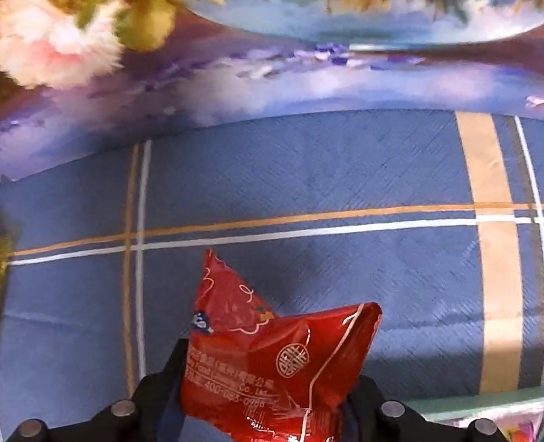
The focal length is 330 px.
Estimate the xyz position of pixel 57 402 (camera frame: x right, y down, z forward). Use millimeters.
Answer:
(-160, 131, 173)

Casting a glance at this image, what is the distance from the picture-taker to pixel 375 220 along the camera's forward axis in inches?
6.21

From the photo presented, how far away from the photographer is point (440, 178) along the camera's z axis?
155 millimetres

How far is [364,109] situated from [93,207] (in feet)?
0.601

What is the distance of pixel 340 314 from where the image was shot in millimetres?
82

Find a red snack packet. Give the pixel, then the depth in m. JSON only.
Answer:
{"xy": [280, 375], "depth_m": 0.079}

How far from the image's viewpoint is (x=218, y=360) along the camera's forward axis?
0.080m

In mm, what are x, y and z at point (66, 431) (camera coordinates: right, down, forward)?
(-52, 52, 57)

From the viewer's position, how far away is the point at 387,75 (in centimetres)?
14.6

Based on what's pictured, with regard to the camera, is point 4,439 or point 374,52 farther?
point 4,439

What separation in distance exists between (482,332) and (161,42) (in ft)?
0.691

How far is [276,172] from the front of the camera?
17.4 centimetres

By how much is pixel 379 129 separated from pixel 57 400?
0.929ft

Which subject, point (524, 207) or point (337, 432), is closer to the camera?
point (337, 432)

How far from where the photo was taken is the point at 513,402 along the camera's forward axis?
98mm

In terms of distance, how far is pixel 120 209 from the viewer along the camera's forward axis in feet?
0.630

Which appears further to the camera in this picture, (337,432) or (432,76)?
(432,76)

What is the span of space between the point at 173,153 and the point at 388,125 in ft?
0.419
